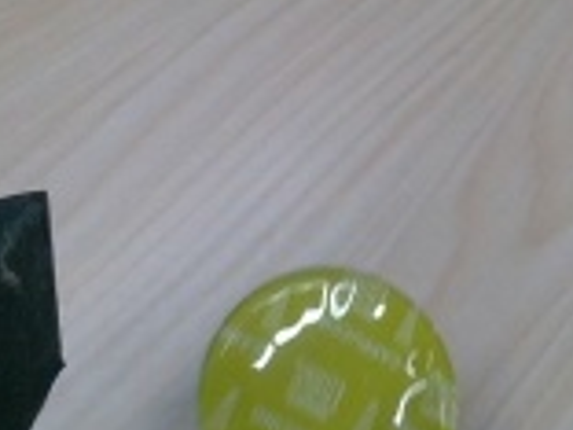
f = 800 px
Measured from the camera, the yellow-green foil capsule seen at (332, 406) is 14.7 cm away.
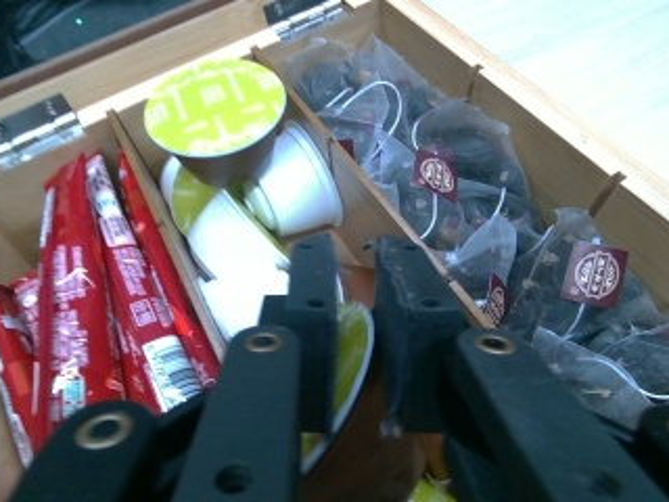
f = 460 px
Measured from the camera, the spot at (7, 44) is 125.0 cm away.
